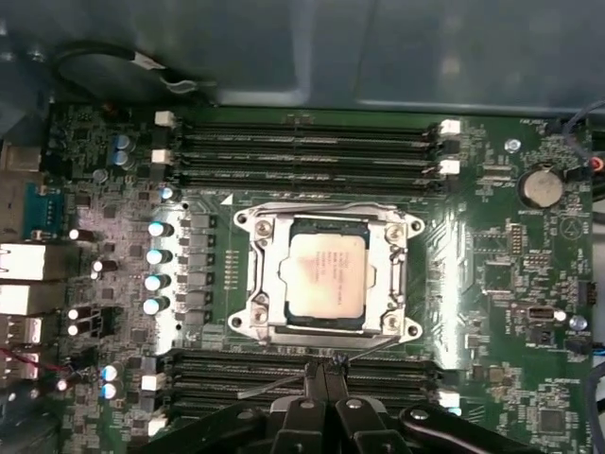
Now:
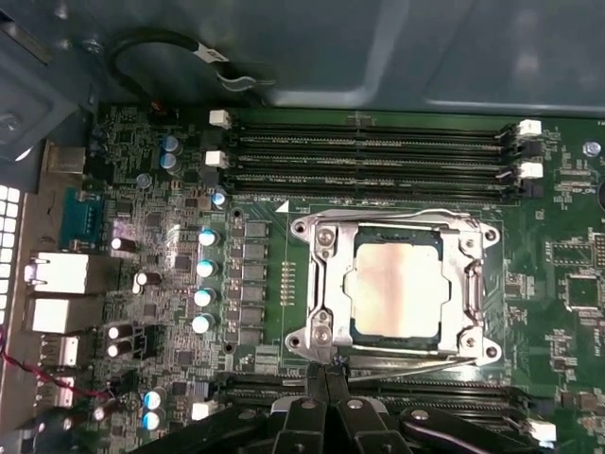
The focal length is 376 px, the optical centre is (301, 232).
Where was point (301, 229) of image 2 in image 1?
[243, 220]
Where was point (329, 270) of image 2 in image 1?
[267, 258]
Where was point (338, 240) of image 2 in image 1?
[275, 231]
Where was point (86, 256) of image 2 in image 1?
[44, 247]
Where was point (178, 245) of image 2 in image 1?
[132, 235]
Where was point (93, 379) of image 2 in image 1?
[58, 355]
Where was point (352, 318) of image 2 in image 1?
[286, 301]
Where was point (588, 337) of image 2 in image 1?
[500, 317]
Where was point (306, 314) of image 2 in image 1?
[246, 297]
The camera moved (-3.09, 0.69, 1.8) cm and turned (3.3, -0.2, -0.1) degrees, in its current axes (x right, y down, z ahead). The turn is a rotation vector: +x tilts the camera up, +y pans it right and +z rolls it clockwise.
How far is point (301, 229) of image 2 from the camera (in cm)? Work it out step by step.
Match in image 1: (243, 220)
Lens distortion: small
With the camera's turn undone = (243, 220) rotated by (-3.3, 0.2, 0.1) degrees = (244, 242)
Shift in x = 244 - 301 = -57 px
Pixels from centre = 244 - 301 = -57 px
Depth = (focal length * move right - pixels from centre * move ahead) / shift = (376 * (-3.09) - (-57) * 1.8) / (-57) = (-1161.84 - (-102.6)) / (-57) = -1059.24 / (-57) = 18.6 cm
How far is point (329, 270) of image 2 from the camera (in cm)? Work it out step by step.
Match in image 1: (267, 258)
Lens distortion: small
With the camera's turn undone = (267, 258) rotated by (-3.3, 0.2, 0.1) degrees = (268, 280)
Shift in x = 268 - 329 = -61 px
Pixels from centre = 268 - 301 = -33 px
Depth = (focal length * move right - pixels from centre * move ahead) / shift = (376 * (-3.09) - (-33) * 1.8) / (-61) = (-1161.84 - (-59.4)) / (-61) = -1102.44 / (-61) = 18.1 cm
